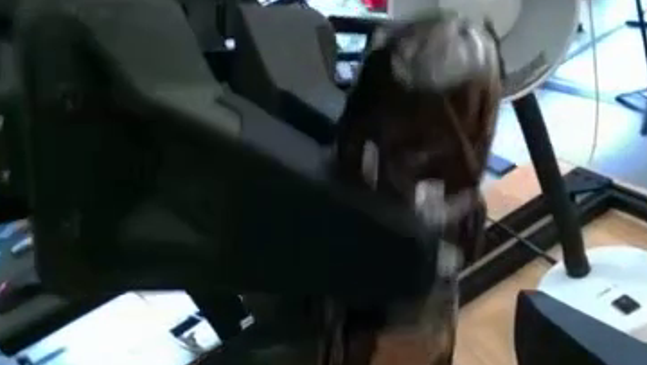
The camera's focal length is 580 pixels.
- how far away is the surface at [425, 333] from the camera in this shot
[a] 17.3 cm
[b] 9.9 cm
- [b] 9.9 cm
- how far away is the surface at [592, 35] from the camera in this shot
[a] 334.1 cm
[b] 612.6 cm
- [a] 334.1 cm
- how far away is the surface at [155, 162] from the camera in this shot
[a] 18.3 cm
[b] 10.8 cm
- [b] 10.8 cm
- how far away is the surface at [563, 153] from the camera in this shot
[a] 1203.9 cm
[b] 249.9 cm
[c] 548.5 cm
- [b] 249.9 cm
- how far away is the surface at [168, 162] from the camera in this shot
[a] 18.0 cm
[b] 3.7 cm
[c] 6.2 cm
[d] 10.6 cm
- [d] 10.6 cm
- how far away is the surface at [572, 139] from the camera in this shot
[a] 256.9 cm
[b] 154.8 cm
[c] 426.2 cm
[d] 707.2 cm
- [a] 256.9 cm
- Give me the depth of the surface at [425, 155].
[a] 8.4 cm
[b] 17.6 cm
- [a] 8.4 cm
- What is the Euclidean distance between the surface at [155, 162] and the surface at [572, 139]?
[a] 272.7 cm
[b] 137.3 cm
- [a] 272.7 cm
